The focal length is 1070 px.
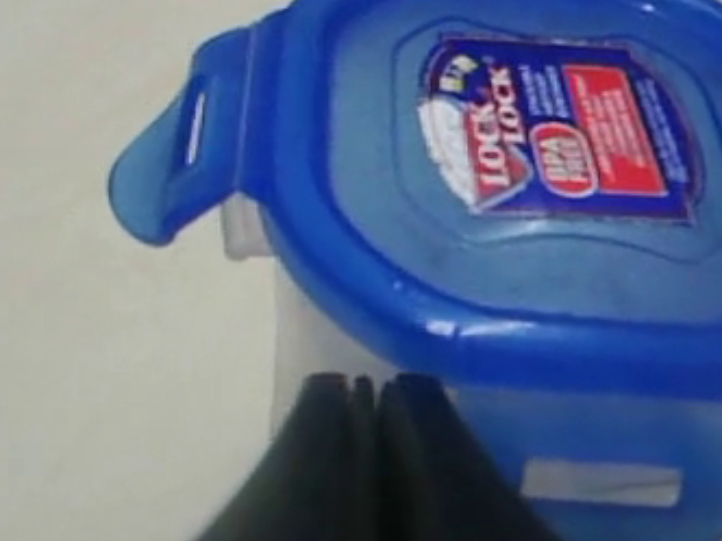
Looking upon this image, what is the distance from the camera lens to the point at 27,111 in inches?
15.15

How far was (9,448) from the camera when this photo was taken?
0.304m

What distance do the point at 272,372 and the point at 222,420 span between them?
0.022m

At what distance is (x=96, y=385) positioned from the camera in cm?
31.9

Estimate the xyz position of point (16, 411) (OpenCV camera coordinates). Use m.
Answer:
(-0.098, 0.040, 0.312)

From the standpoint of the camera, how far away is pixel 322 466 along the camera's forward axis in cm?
9.8

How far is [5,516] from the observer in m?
0.292

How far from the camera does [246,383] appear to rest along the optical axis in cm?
32.4

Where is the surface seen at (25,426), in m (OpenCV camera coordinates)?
(-0.095, 0.044, 0.309)

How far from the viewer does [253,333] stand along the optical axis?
33.5cm

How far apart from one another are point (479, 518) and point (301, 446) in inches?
0.91

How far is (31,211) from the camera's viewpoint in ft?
1.170

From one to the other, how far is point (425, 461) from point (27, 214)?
28.7cm

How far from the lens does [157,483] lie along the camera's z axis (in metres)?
0.302

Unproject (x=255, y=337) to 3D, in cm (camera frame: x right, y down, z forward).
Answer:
(-3.3, 2.1, 33.4)
